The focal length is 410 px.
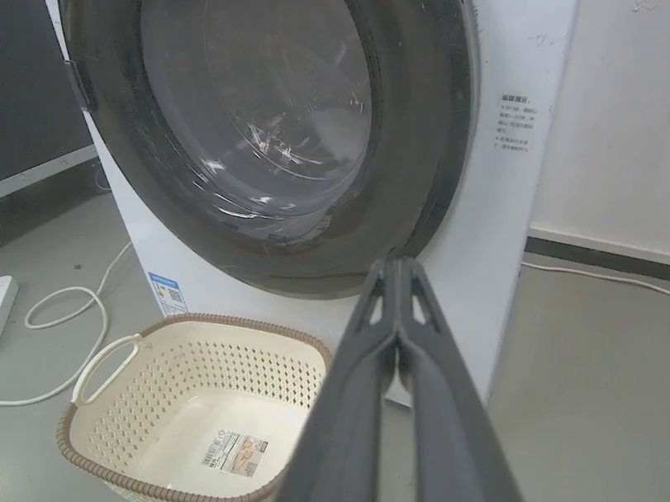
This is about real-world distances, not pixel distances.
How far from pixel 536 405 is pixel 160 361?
1.947ft

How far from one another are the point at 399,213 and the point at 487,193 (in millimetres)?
87

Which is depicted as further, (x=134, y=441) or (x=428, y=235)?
(x=134, y=441)

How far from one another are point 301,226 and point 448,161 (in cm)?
20.6

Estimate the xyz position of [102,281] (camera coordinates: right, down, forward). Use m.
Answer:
(-0.537, 0.070, 1.000)

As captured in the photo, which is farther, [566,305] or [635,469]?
[566,305]

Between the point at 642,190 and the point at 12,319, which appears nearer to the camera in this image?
the point at 642,190

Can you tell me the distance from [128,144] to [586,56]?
0.772 m

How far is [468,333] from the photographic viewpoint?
1.544 ft

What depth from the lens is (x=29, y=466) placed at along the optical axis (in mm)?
629

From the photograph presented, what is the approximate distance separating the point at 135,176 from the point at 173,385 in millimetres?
327

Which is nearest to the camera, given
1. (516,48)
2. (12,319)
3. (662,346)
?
(516,48)

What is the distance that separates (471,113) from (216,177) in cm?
37.0

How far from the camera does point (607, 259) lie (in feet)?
2.776

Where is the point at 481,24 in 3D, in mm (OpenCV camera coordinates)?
(113, -178, 300)

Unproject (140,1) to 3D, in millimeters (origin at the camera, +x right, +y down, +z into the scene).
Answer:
(-212, -272, 456)

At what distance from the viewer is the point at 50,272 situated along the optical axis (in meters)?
1.052

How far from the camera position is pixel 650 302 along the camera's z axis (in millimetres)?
769

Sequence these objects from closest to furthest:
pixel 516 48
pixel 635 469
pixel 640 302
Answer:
pixel 516 48 < pixel 635 469 < pixel 640 302

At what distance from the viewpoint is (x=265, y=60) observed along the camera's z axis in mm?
469

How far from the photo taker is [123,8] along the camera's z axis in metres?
0.460

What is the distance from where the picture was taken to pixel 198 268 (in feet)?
2.205

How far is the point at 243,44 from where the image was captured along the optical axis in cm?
46.8
